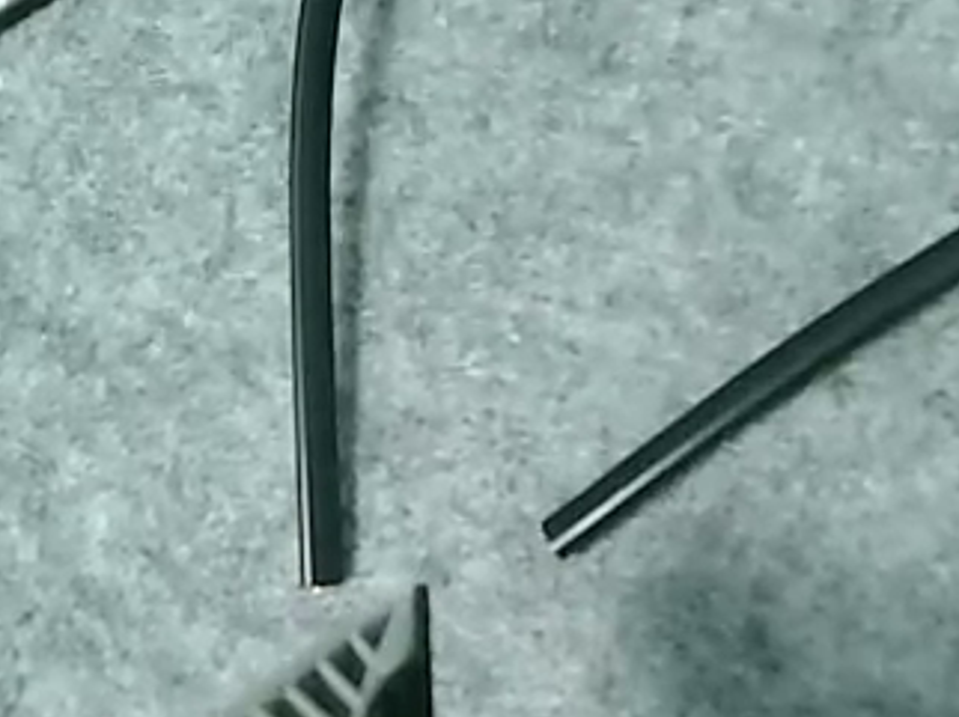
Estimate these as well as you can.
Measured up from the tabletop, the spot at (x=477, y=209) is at 0.000 m.
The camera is 0.141 m above the tabletop.
